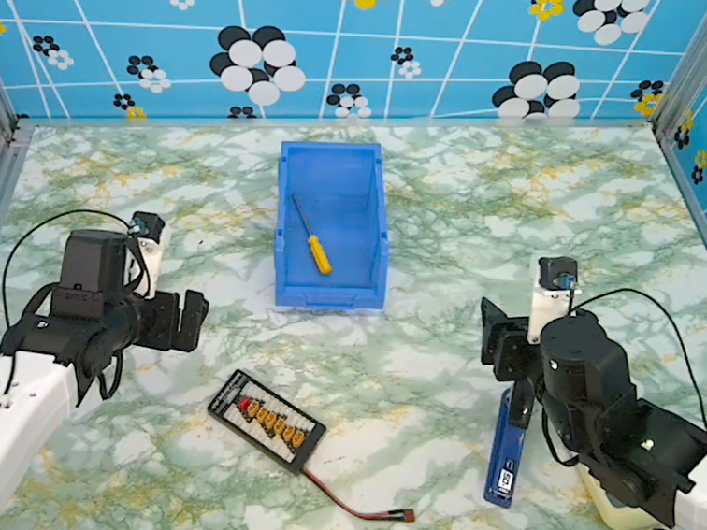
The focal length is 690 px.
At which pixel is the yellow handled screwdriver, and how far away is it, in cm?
(318, 252), 103.9 cm
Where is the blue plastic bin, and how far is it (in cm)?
(334, 253), 106.9 cm
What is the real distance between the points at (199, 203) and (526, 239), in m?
0.52
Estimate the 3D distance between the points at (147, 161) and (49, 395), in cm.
66.4
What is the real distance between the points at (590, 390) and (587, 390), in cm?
0.3
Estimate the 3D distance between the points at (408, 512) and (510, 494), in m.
0.12
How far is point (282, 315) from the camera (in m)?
0.99
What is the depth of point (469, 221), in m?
1.09
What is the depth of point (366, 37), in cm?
113.0
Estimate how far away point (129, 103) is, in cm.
124.6
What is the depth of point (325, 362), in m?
0.94
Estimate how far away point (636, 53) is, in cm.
113.9
